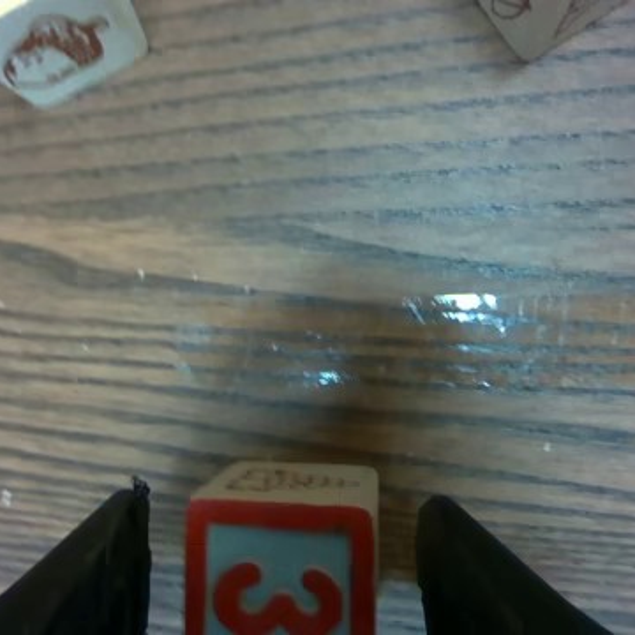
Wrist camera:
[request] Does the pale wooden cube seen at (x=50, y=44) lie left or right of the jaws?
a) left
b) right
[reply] a
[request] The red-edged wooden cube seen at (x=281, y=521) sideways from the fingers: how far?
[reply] Left by 0.2 cm
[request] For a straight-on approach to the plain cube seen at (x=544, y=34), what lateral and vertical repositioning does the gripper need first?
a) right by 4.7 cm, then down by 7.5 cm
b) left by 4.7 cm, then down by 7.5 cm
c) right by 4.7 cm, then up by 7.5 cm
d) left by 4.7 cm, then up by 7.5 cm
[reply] c
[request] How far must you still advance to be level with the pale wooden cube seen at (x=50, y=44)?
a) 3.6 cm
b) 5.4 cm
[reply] b
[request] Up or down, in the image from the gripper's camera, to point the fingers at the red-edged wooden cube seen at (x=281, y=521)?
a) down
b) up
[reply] b
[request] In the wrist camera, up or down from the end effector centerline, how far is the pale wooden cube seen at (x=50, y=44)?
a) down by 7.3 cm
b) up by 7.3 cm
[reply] b
